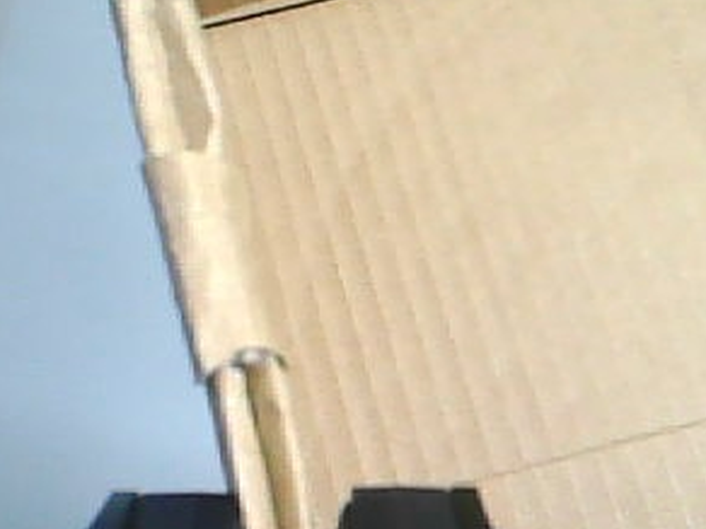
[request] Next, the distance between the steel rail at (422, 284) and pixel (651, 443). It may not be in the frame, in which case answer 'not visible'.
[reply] not visible
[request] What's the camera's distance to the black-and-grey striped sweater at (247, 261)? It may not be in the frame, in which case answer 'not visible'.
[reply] not visible
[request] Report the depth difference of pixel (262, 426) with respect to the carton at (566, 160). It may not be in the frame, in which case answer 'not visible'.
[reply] -8.5in.
